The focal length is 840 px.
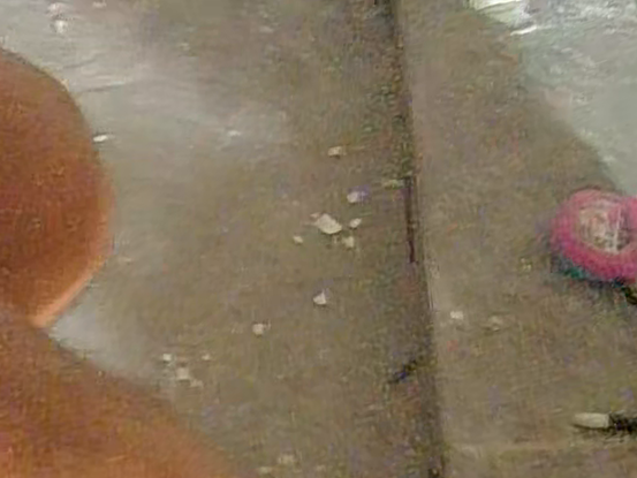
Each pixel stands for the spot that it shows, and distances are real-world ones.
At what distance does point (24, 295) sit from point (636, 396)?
393mm

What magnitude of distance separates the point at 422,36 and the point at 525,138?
16.9cm

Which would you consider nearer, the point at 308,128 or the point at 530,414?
the point at 530,414

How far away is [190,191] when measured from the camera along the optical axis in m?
0.75

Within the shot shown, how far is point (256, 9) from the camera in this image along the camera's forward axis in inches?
32.97

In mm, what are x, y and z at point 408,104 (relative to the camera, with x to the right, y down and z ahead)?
(83, -124, 767)

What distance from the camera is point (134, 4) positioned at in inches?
32.98

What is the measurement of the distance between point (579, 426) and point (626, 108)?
0.28m

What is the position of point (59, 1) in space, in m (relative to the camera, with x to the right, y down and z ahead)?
(-0.257, -0.235, 0.835)

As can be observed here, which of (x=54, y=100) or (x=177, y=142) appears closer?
(x=54, y=100)

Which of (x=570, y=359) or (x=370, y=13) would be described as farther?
(x=370, y=13)

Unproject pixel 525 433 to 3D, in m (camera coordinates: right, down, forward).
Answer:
(0.137, 0.128, 0.552)

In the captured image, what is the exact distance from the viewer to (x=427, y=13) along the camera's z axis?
78.9 cm

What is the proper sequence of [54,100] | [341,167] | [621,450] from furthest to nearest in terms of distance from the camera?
[341,167], [621,450], [54,100]

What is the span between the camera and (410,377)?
1.954 feet

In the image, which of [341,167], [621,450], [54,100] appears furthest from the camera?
[341,167]

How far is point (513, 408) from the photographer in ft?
1.83

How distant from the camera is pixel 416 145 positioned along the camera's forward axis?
2.404 ft

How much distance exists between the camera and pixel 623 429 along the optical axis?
0.56 meters

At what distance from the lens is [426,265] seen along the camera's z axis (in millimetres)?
631

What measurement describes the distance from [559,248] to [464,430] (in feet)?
0.50

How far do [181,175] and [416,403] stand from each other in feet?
1.03

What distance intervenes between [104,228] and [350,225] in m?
0.34
